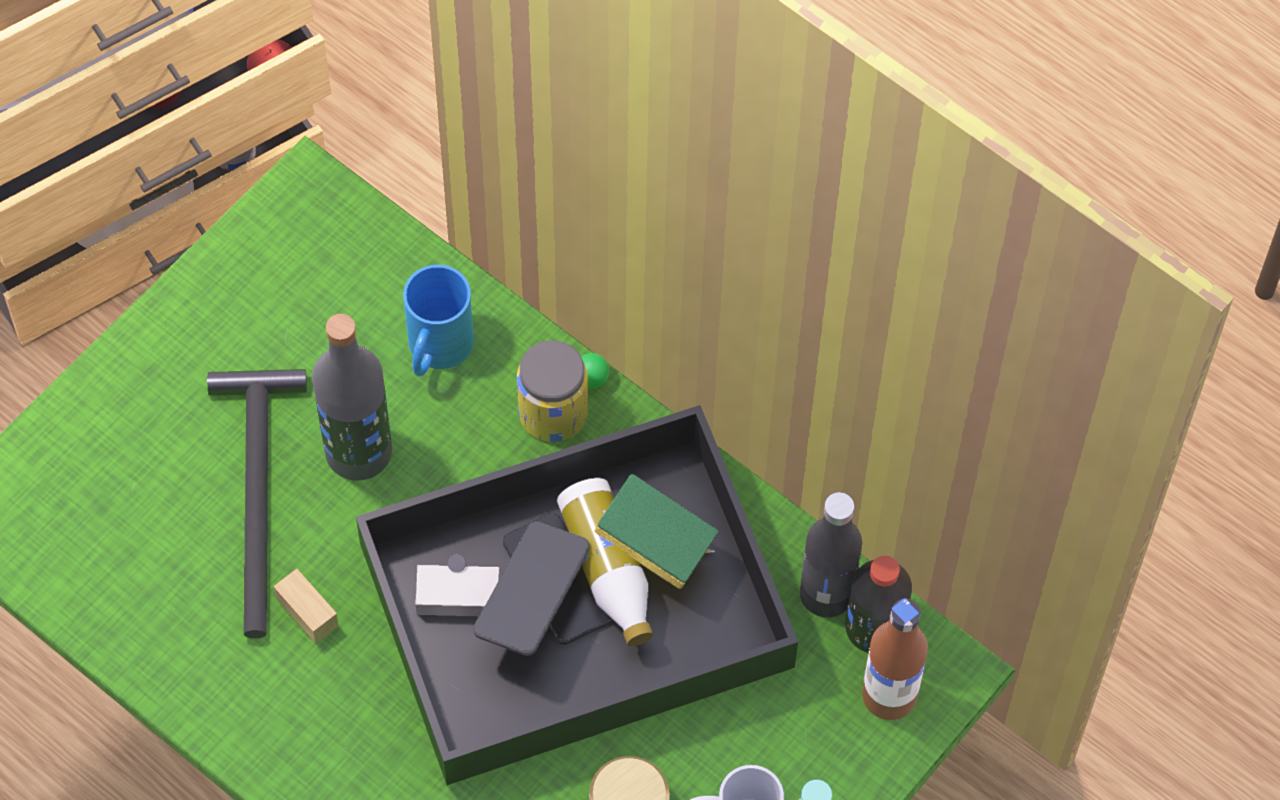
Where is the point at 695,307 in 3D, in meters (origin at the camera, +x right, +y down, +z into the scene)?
(0.068, -0.114, 4.326)

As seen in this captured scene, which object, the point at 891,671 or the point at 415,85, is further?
the point at 415,85

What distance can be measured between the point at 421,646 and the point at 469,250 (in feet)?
3.253

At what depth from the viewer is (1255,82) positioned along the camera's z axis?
16.672 ft

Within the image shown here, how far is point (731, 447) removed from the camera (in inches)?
180.42

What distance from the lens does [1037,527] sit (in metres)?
4.111

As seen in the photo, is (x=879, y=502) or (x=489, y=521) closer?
(x=489, y=521)

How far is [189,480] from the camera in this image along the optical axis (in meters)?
3.923

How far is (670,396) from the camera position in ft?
15.085

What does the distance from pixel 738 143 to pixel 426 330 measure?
1.325 ft

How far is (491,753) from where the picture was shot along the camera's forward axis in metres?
3.730

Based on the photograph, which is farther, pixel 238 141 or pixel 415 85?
pixel 415 85

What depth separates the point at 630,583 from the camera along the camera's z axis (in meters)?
3.803

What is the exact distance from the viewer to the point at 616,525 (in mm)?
3810

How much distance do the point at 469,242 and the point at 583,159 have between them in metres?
0.490

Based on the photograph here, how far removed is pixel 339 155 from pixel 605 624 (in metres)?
1.370

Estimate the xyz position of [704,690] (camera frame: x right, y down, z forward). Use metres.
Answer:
(0.070, 0.313, 3.792)
